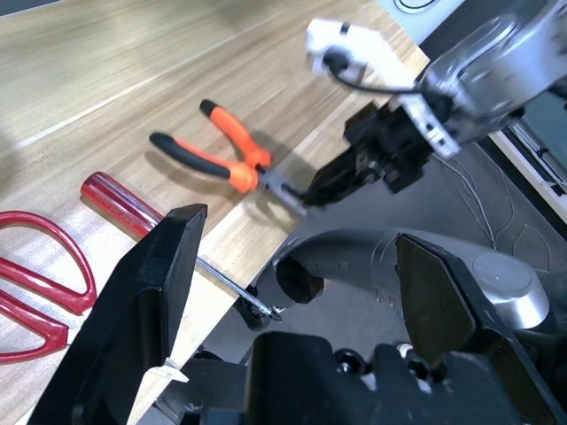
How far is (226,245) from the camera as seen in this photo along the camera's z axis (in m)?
0.293

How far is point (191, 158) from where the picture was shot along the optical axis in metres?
0.280

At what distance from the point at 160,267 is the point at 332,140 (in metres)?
0.341

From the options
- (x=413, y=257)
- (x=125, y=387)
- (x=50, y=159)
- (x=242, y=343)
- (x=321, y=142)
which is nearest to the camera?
(x=125, y=387)

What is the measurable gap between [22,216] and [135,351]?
199mm

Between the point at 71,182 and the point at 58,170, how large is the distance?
13 millimetres

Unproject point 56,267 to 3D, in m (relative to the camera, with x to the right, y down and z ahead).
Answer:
(-0.147, 0.034, 0.231)

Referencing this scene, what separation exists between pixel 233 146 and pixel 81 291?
0.588 feet

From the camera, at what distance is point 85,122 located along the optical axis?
0.285 meters

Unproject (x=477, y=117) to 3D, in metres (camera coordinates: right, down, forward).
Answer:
(0.128, -0.064, 0.225)

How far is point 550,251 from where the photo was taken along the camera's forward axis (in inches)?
69.70

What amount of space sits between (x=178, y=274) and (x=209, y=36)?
36.3cm

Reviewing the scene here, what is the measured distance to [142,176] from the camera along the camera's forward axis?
0.287 m

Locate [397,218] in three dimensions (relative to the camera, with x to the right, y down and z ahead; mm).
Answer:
(454, 8, 1351)

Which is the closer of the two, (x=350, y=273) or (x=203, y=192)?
(x=203, y=192)

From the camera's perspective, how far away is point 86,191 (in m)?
0.247

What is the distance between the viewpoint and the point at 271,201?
13.00 inches

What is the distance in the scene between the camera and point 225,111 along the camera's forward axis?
33.0 cm

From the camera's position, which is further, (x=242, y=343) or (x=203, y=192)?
(x=242, y=343)

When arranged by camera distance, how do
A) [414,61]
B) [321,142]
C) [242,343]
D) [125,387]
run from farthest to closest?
1. [242,343]
2. [414,61]
3. [321,142]
4. [125,387]

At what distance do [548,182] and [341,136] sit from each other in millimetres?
2010

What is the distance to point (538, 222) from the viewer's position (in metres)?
1.816

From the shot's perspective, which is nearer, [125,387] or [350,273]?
[125,387]
